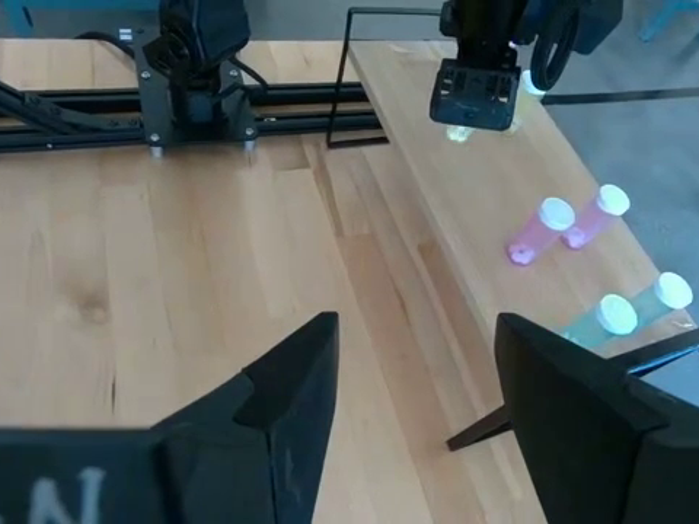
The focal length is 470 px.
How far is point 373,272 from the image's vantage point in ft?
1.744

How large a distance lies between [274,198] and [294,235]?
5.6cm

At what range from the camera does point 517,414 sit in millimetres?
92

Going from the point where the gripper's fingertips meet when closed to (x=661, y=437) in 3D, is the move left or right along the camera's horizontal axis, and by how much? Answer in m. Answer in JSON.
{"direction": "right", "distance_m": 0.022}

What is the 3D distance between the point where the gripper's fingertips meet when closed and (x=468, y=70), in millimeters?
266

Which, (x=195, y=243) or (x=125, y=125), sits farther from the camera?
(x=125, y=125)

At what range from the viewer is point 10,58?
0.591 meters

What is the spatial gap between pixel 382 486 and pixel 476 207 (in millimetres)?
263

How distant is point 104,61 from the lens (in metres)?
0.620

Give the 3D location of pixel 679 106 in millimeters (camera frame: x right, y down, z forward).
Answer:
(1845, -867, 2507)

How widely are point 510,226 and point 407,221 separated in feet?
0.602

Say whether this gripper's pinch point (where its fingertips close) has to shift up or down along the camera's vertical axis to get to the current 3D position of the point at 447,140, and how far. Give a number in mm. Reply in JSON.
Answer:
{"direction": "up", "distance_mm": 136}

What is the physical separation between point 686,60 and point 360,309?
133.49 inches

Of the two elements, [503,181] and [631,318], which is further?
[503,181]

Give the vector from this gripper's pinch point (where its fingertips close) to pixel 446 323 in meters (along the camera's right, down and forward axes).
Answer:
(0.092, 0.051, 0.407)

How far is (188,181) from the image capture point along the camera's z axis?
54.8cm

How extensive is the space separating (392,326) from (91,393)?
28.5 centimetres

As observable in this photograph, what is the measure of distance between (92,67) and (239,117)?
20.9 centimetres

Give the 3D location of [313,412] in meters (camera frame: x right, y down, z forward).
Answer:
(-0.006, 0.026, 0.083)

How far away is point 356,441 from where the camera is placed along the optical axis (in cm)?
43.3

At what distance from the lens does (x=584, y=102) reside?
234.0cm

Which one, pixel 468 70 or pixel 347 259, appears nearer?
pixel 468 70

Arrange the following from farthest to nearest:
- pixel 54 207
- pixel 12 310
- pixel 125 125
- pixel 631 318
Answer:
pixel 125 125, pixel 54 207, pixel 12 310, pixel 631 318

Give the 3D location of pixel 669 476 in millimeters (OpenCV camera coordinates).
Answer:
(37, 25, 52)

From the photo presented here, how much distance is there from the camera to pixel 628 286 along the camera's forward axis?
40.3 cm

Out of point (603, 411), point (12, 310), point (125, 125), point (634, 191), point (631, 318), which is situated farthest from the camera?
point (634, 191)

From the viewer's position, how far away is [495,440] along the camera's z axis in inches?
18.07
